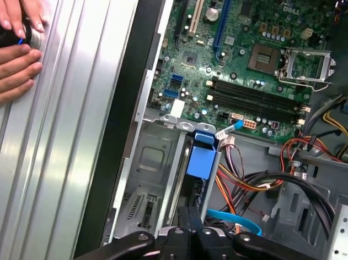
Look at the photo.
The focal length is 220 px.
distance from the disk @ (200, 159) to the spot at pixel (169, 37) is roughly 8.7 inches
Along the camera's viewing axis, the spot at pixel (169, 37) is 13.2 inches out.
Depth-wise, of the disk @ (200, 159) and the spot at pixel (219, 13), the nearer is the disk @ (200, 159).
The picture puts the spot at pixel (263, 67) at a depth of 13.2 inches.
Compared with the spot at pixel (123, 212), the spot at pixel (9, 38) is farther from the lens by 2.0 inches.
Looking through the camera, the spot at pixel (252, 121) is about 13.1 inches away.
